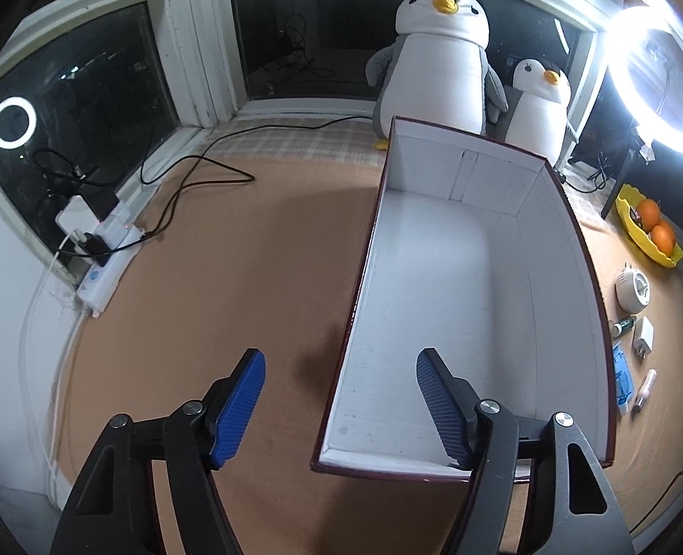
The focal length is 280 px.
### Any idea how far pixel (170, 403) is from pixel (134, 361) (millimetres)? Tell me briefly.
Between pixel (170, 403) and pixel (134, 361), the distance is 67 millimetres.

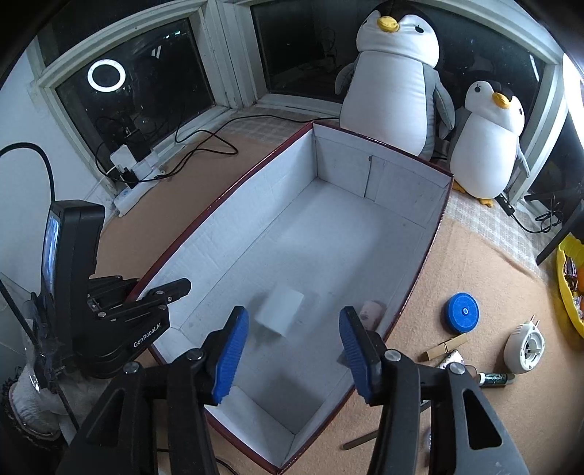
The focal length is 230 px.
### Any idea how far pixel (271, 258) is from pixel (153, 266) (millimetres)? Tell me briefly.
Between pixel (271, 258) and pixel (153, 266), the distance is 145 millimetres.

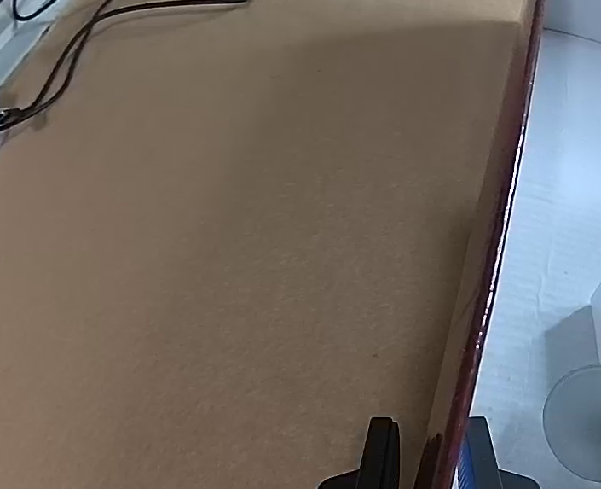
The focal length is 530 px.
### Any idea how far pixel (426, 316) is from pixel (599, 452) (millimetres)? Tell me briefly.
Between pixel (426, 316) and pixel (599, 452), the distance is 80 millimetres.

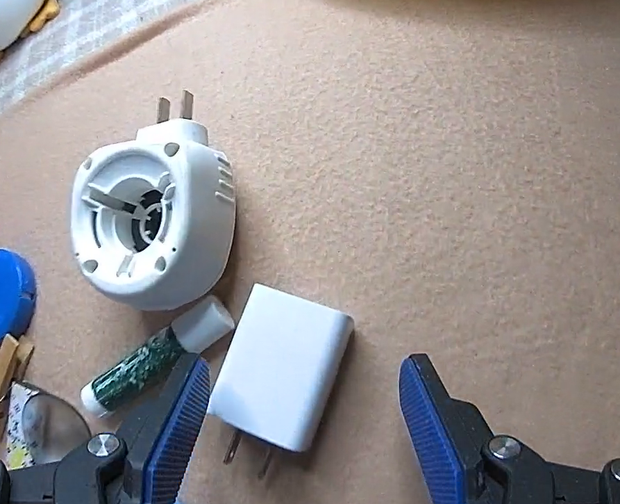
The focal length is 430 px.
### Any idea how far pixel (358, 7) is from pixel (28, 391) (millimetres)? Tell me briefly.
Between pixel (358, 7) and pixel (28, 391), the distance is 249 millimetres.

